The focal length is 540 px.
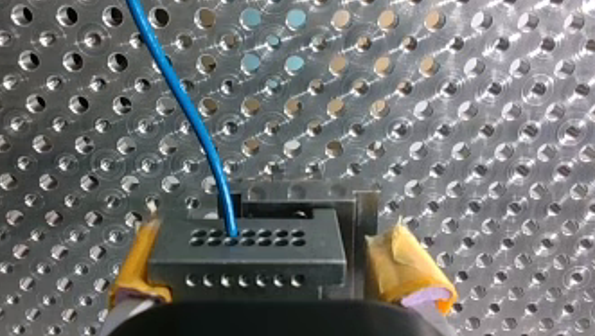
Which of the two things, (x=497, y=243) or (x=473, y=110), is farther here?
(x=497, y=243)

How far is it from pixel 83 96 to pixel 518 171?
210 mm

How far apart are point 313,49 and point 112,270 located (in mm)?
157

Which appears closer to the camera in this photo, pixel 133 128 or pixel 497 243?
pixel 133 128

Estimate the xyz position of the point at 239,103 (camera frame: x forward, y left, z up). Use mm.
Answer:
(251, 27, 30)

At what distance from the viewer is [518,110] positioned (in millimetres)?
257

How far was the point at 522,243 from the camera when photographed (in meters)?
0.284

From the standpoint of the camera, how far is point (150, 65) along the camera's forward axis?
0.799ft

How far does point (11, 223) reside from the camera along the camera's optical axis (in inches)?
10.69

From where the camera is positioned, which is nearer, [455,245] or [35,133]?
[35,133]

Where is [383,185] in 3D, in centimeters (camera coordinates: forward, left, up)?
(27.0, -4.3, -0.9)

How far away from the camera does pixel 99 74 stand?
24.4 centimetres

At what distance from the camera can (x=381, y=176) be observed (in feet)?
0.878

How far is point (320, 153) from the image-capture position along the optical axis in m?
0.262

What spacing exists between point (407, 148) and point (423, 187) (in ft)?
0.075

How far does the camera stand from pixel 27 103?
248mm

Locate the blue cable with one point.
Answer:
(175, 81)

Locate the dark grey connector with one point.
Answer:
(250,254)

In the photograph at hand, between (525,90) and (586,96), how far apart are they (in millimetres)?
28
